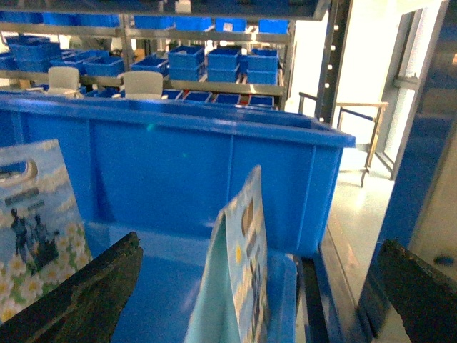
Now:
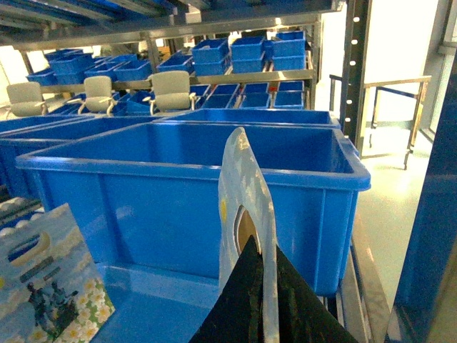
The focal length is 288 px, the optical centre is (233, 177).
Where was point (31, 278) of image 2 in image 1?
[16, 204]
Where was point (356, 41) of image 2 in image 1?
[334, 47]
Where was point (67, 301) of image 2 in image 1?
[48, 239]
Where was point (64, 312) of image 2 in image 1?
[44, 249]
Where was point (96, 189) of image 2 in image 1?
[85, 136]
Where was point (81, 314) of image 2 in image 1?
[61, 256]
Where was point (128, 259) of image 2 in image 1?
[109, 214]
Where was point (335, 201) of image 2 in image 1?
[323, 156]
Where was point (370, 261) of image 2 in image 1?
[342, 234]
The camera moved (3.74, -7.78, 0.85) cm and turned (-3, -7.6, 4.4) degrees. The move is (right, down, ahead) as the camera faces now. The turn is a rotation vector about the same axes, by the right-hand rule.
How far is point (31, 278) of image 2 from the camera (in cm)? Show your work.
Match in image 1: (16, 204)
Lens distortion: small
Corrected for the turn = (16, 204) rotated by (3, 7.6, -4.4) degrees = (73, 201)
Parallax in y = 201 - 278 = -77 px
Pixels from centre = 201 - 177 = 24 px
Depth = (focal length * move down - pixels from centre * move ahead) / parallax = (288 * (-7.78) - 24 * 0.85) / (-77) = (-2240.64 - 20.4) / (-77) = -2261.04 / (-77) = 29.4 cm
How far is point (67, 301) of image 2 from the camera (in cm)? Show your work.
Match in image 1: (48, 239)
Lens distortion: small
Corrected for the turn = (48, 239) rotated by (3, 7.6, -4.4) degrees = (104, 231)
Parallax in y = 231 - 301 = -70 px
Pixels from centre = 231 - 177 = 54 px
Depth = (focal length * move down - pixels from centre * move ahead) / parallax = (288 * (-7.78) - 54 * 0.85) / (-70) = (-2240.64 - 45.9) / (-70) = -2286.54 / (-70) = 32.7 cm
